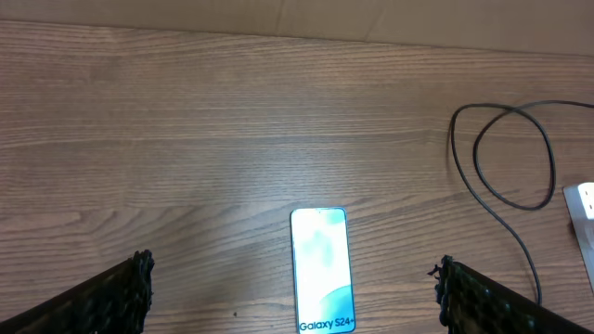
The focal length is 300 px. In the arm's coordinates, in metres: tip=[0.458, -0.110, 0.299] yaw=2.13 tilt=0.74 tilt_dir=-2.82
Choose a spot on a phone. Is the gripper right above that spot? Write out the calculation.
Phone: pixel (325, 298)
Going straight down, the gripper lands at: (244, 252)
Gap right in the picture ≈ 0.103 m
Gap up in the picture ≈ -0.054 m
Picture right, in the arm's axes = (cos(yaw), sin(yaw)) = (cos(2.13), sin(2.13)) = (-0.531, 0.848)
Picture up, in the arm's axes = (-sin(yaw), cos(yaw)) = (-0.848, -0.531)
Move = gap right × picture right + gap up × picture up = 0.103 × (-0.531, 0.848) + (-0.054) × (-0.848, -0.531) = (-0.009, 0.116) m
Target = tip + move = (0.458, -0.110) + (-0.009, 0.116) = (0.449, 0.006) m
Length of the move = √((-0.009)² + 0.116²) = 0.116 m
Lined up (within 0.02 m)? 0.116 ≥ 0.02, so no
